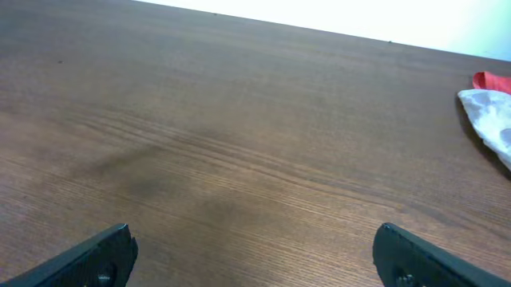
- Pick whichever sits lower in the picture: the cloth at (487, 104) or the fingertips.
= the fingertips
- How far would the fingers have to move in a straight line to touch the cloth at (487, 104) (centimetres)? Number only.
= 41
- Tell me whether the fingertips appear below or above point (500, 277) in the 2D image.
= above
